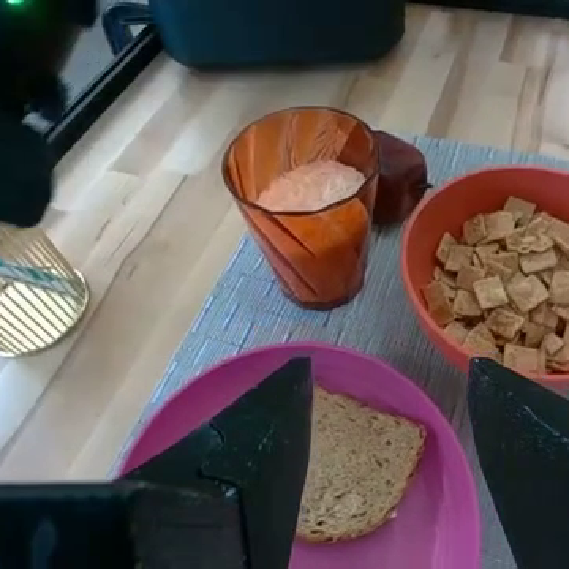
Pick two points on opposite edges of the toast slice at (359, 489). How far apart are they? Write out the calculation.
Physical size ≈ 7.0 cm
Endpoints: (354, 538), (370, 407)
Apparent size = √((370 - 354)² + (538 - 407)²) = 132 px
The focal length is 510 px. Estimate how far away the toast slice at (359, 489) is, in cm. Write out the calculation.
Depth = focal length · physical size / apparent size = 510 · 7.0 / 132 = 27.0 cm
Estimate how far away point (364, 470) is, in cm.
27.4
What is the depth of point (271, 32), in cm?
48.7
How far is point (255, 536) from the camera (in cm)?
6.4
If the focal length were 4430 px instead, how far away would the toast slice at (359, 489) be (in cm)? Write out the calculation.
Depth = focal length · physical size / apparent size = 4430 · 7.0 / 132 = 234.9 cm
